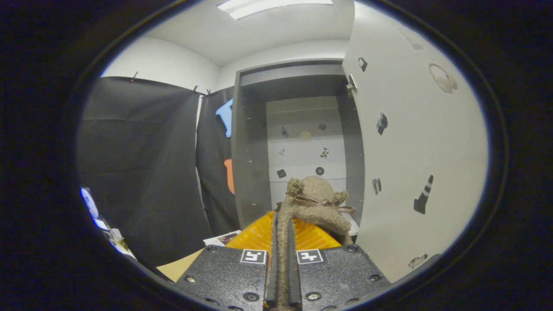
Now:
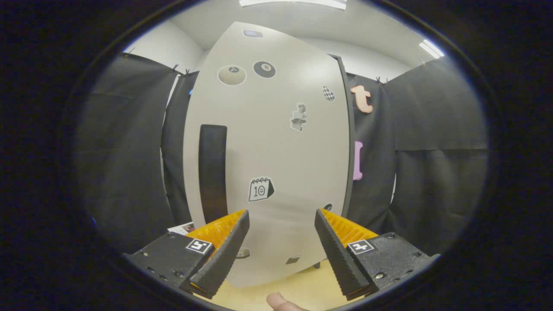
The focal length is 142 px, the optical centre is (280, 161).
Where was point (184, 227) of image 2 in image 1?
[219, 238]
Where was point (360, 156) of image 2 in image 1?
hidden
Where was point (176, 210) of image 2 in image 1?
[214, 222]
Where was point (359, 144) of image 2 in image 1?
hidden
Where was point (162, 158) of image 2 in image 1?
[198, 176]
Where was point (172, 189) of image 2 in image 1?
[210, 204]
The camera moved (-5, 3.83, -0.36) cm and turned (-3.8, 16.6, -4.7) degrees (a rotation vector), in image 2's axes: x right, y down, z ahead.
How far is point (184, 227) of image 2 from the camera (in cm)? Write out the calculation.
Same point in image 1: (219, 238)
Lens distortion: too large to triangulate
Depth by eye ≈ 54.2 cm
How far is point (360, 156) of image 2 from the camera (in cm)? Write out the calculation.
Same point in image 1: hidden, so can't triangulate
Depth by eye ≈ 90.9 cm
